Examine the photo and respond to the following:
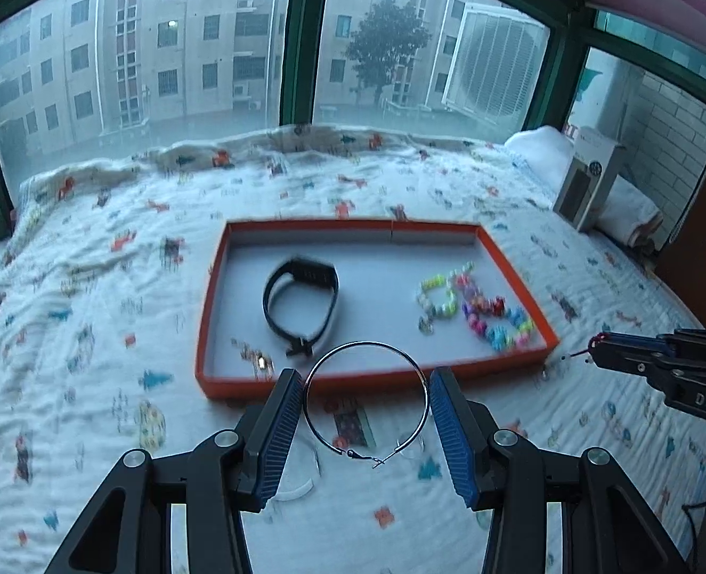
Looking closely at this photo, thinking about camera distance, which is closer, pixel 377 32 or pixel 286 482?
pixel 286 482

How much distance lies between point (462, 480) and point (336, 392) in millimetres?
171

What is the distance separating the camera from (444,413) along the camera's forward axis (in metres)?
0.099

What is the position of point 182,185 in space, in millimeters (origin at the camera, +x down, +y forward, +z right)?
(-148, 418, -251)

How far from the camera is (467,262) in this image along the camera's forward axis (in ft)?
1.213

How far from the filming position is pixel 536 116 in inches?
26.19

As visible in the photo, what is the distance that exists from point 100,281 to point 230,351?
190 millimetres

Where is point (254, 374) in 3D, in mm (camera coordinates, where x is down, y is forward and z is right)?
(67, 238, -76)

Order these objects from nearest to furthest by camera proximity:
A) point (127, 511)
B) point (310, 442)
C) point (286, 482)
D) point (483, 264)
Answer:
point (127, 511)
point (286, 482)
point (310, 442)
point (483, 264)

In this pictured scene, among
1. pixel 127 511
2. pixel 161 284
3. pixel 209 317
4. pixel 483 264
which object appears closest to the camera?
pixel 127 511

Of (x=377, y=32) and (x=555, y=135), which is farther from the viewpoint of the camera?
(x=555, y=135)

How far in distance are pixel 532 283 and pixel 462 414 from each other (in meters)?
0.332

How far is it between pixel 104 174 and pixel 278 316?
40.3 centimetres

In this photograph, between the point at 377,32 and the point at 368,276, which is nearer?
the point at 368,276

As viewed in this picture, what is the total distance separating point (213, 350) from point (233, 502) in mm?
207

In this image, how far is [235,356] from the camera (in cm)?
24.7

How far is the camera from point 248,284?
0.306 meters

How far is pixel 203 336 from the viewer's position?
0.230 meters

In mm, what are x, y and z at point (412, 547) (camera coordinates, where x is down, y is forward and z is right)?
(163, 155, 35)

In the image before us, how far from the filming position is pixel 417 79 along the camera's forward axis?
0.545 metres

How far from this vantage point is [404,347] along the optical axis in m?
0.273

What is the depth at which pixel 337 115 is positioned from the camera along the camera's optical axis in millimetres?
546

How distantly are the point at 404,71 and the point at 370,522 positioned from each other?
2.198 feet
